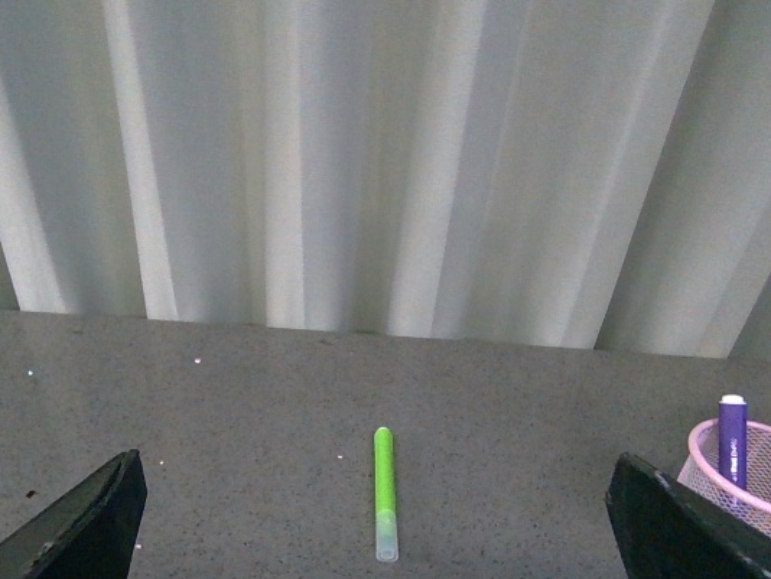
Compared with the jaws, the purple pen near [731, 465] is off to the right.
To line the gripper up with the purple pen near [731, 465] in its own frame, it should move 0.27 m to the right and 0.19 m down.
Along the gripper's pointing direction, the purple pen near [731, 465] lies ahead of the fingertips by 0.22 m.
